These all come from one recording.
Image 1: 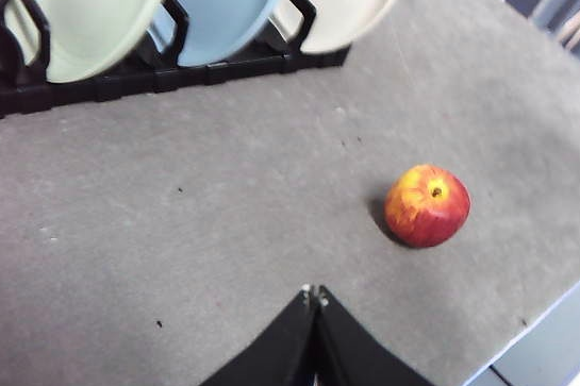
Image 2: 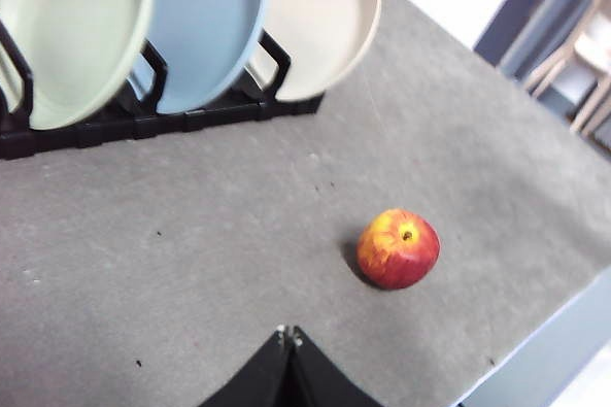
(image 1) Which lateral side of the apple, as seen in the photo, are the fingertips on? Left.
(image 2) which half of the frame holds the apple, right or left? Right.
